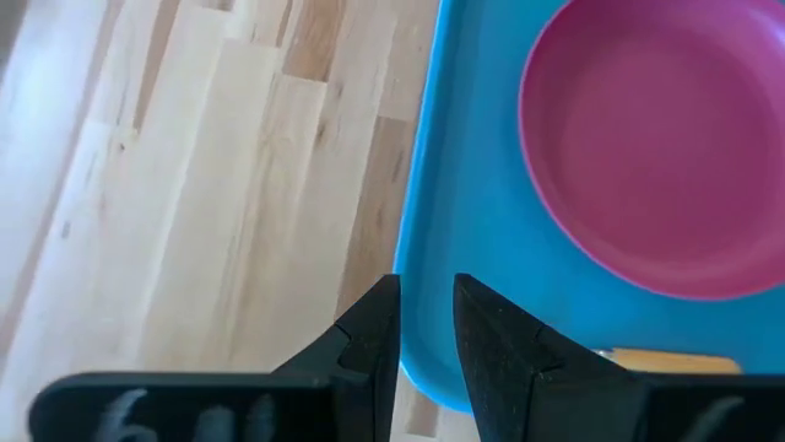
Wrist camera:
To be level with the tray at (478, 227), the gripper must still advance 0.19 meters.
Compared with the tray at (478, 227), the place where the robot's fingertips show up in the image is lower.
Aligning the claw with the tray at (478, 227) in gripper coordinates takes 0.05 meters to the right and 0.05 meters down.
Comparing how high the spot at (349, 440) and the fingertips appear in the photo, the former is lower.
